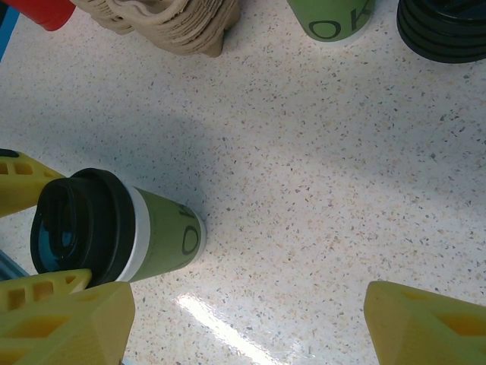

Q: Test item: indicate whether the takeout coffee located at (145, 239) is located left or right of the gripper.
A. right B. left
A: B. left
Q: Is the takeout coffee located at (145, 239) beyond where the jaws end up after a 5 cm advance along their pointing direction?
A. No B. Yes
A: B. Yes
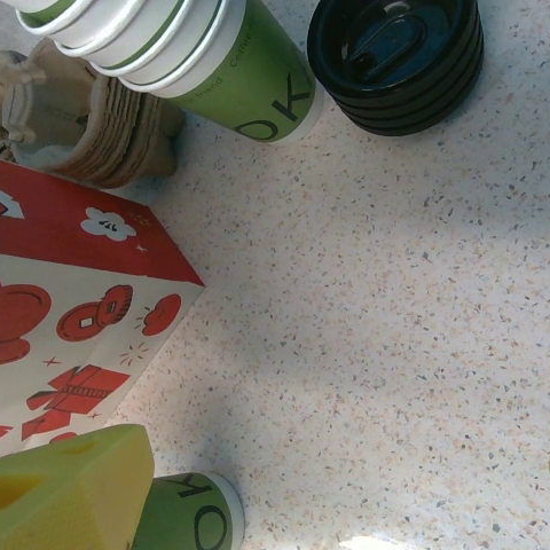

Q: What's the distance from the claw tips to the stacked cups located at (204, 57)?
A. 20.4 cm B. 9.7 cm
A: A. 20.4 cm
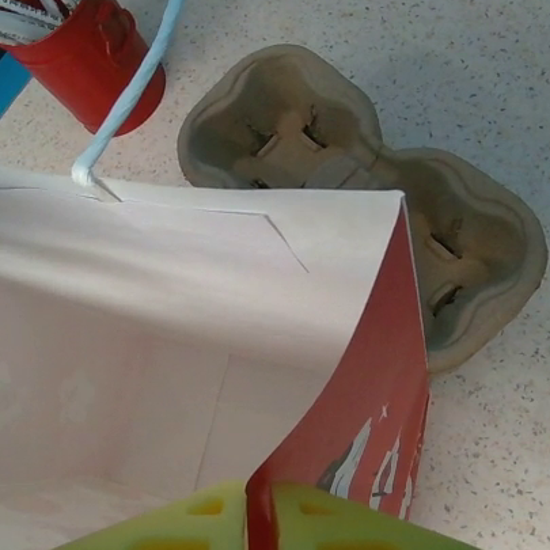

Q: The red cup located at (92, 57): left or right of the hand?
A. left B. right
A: A. left
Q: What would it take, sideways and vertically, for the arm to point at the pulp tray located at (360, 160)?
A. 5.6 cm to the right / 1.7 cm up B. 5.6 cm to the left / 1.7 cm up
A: A. 5.6 cm to the right / 1.7 cm up
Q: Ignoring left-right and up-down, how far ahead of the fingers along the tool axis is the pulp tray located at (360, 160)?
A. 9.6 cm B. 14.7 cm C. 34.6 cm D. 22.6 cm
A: D. 22.6 cm
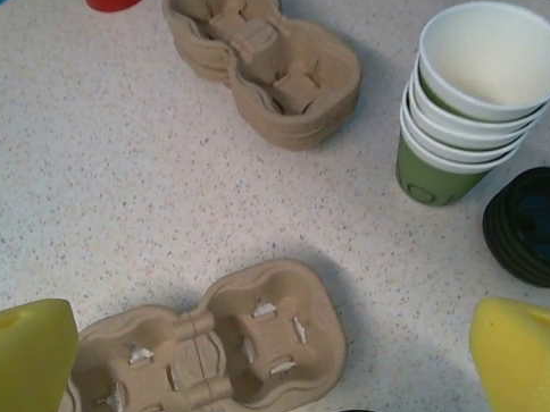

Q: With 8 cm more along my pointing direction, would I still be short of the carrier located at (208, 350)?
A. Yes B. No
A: A. Yes
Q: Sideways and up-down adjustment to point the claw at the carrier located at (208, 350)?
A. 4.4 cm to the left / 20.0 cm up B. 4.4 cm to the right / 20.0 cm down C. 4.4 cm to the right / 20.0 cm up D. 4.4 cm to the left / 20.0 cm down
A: D. 4.4 cm to the left / 20.0 cm down
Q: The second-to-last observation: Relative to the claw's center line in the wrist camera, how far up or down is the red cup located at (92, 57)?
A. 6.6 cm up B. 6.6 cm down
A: A. 6.6 cm up
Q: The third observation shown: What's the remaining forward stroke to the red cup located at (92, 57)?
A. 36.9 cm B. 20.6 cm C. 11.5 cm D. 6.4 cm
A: A. 36.9 cm
